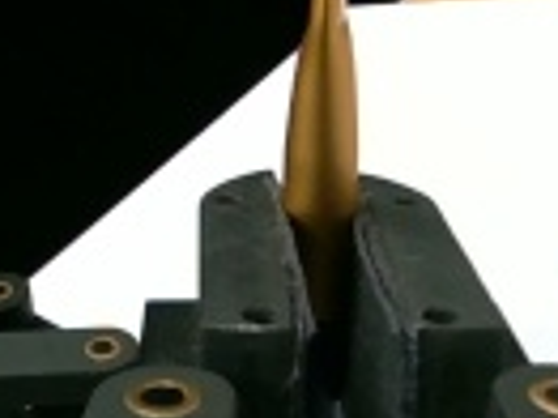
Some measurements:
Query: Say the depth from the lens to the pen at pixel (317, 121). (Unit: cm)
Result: The camera is 10.6 centimeters from the pen at pixel (317, 121).
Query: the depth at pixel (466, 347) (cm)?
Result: Around 8.2 centimeters.
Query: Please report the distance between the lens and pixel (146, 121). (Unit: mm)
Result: Somewhere near 1323 millimeters.
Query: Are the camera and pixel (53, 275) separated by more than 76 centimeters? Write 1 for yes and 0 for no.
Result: 0
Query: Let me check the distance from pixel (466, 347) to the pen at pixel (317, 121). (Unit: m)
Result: Somewhere around 0.035 meters.
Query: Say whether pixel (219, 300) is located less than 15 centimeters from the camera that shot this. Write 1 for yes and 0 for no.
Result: 1
